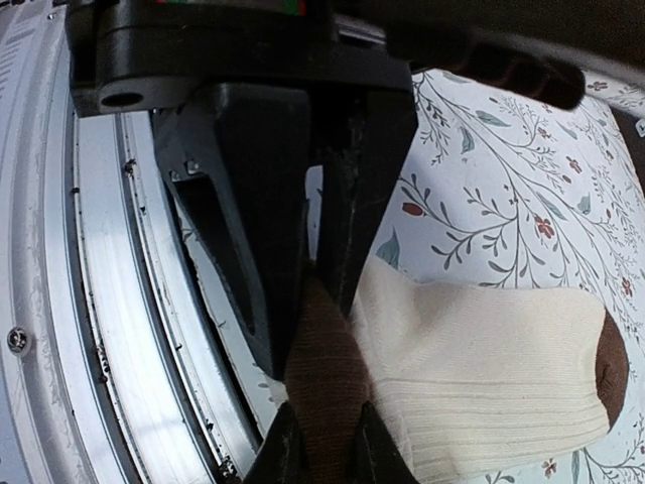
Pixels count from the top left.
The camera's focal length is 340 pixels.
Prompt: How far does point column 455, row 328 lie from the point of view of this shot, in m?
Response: That's 0.132 m.

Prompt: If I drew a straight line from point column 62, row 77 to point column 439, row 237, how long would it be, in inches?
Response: They're about 9.6 in apart.

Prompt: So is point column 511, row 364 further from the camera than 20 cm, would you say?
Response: No.

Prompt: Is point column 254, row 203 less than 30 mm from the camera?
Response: No.

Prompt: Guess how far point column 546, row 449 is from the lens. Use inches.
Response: 4.4 in, roughly.

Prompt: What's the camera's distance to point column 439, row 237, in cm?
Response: About 15.5 cm.

